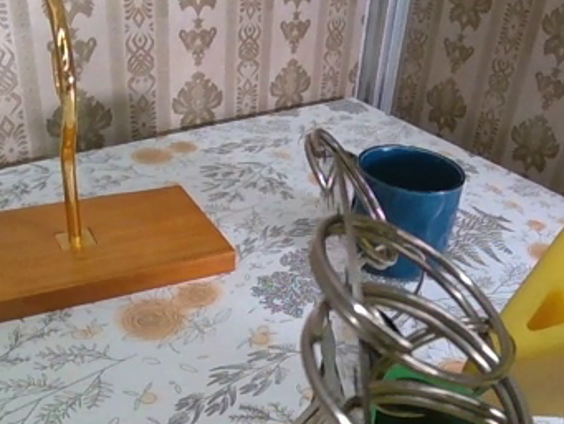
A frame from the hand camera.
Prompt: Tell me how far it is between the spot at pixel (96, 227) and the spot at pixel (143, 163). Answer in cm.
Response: 15.9 cm.

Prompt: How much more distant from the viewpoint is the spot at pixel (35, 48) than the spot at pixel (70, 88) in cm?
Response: 20.6 cm.

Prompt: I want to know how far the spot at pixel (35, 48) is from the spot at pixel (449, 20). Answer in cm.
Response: 49.4 cm.

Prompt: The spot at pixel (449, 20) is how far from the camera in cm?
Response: 83.8 cm.

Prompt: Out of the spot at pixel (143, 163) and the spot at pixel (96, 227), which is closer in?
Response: The spot at pixel (96, 227).

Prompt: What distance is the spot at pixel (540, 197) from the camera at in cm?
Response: 69.0 cm.

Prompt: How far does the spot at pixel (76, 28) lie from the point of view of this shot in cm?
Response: 65.4 cm.

